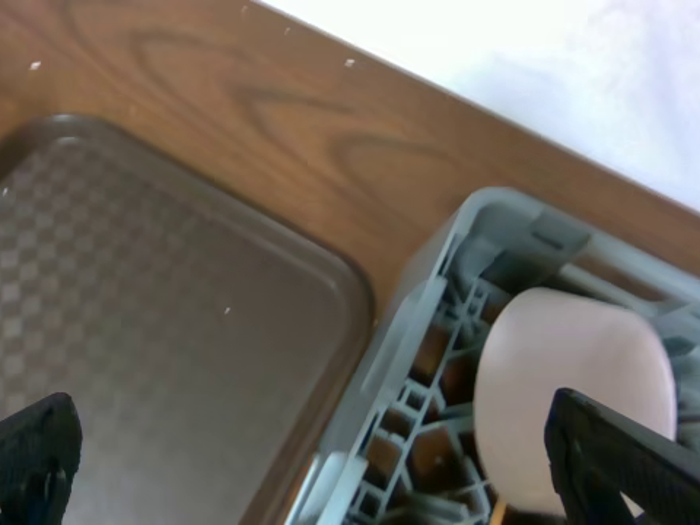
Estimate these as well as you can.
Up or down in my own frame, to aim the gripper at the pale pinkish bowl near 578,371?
down

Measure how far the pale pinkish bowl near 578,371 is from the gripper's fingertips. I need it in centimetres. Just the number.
17.4

